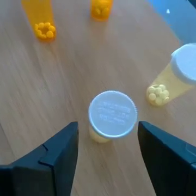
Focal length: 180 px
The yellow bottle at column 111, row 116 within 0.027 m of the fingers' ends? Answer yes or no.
yes

